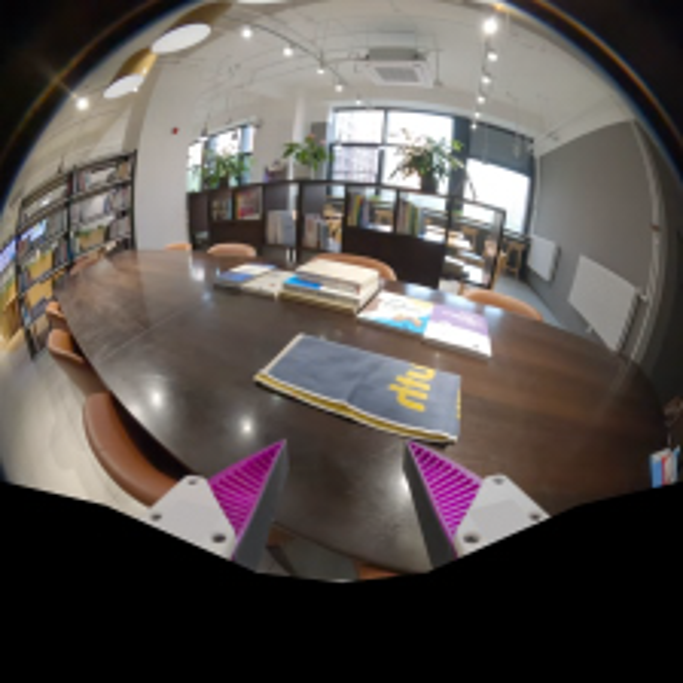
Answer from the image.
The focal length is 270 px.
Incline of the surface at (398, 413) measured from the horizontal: 1°
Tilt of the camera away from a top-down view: 58°
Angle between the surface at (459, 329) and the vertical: 89°
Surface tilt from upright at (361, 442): 90°
